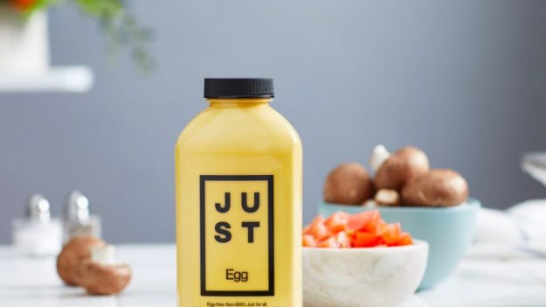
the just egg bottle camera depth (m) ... 1.13
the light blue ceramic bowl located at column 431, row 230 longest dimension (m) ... 0.13
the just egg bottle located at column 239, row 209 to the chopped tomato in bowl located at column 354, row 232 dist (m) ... 0.17
